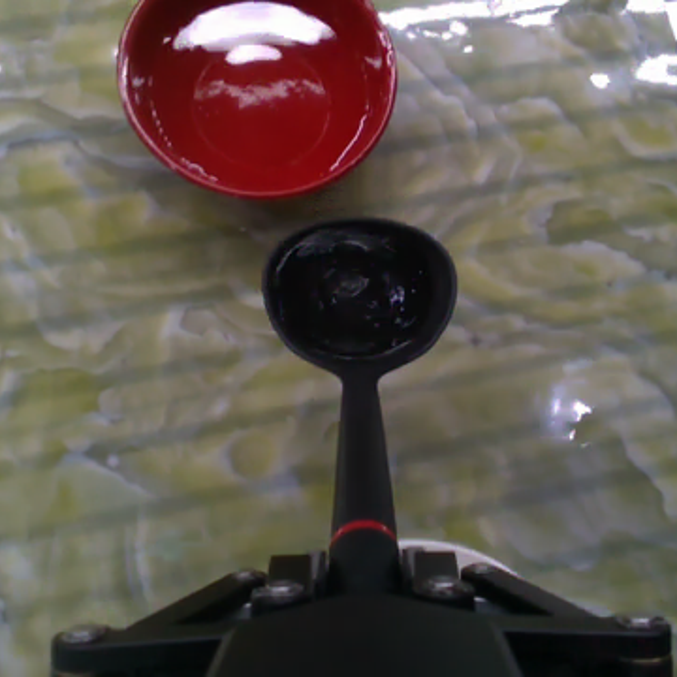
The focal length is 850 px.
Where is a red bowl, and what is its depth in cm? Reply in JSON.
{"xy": [254, 78], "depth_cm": 54.3}
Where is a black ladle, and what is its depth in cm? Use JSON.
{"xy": [360, 284], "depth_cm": 30.0}
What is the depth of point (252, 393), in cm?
51.1
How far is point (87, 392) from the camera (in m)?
0.500
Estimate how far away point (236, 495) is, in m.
0.498
